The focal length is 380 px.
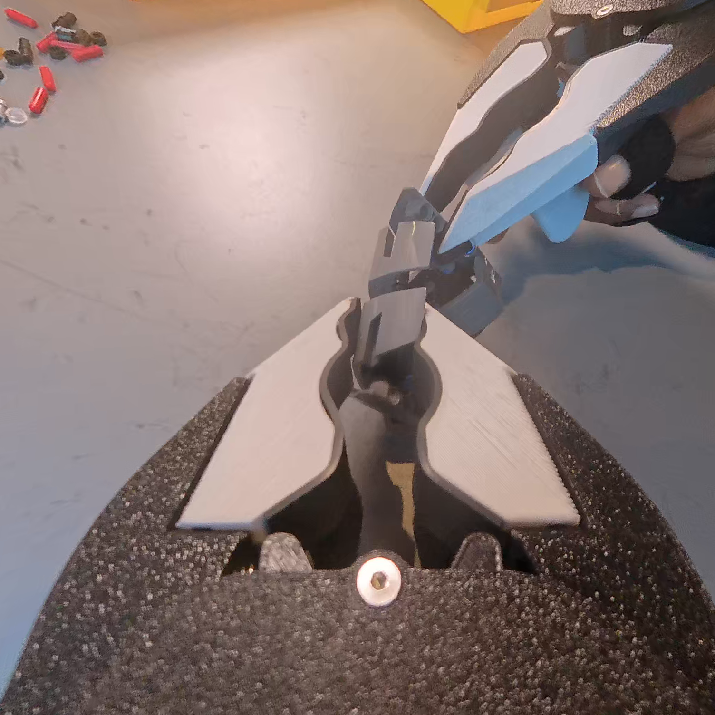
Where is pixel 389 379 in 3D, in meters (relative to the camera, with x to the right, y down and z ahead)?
(0.011, 0.006, 0.122)

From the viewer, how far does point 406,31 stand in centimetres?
29.7

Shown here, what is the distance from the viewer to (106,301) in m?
0.176

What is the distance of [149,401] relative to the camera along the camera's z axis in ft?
0.531

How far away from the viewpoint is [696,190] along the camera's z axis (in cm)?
23.7

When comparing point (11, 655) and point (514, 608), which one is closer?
point (514, 608)

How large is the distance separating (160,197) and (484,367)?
0.618 feet

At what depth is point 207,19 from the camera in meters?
0.263

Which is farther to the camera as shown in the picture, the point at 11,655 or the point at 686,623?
the point at 11,655

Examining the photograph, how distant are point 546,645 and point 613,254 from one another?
0.259m

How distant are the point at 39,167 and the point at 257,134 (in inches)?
4.24

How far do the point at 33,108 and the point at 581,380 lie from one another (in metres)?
0.317

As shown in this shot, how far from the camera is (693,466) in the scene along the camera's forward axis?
182mm

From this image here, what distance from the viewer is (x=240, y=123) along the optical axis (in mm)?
229

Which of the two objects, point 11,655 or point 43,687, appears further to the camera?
point 11,655

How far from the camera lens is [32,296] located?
0.565ft

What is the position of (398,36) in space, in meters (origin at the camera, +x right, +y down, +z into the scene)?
(0.034, -0.258, 0.292)

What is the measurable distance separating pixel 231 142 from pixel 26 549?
8.18 inches

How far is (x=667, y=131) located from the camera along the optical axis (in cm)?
13.4

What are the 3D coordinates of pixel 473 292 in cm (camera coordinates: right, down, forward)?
(4.5, -2.5, 14.1)

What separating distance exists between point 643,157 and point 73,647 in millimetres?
208
